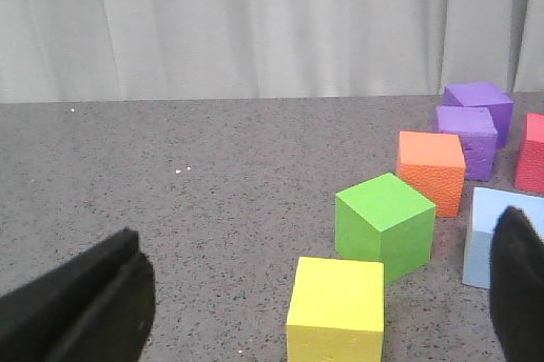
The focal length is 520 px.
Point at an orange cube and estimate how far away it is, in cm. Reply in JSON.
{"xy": [430, 159], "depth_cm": 48.4}
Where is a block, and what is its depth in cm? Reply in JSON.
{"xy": [336, 309], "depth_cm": 32.7}
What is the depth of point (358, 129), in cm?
65.8
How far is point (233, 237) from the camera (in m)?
0.479
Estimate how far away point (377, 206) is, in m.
0.418
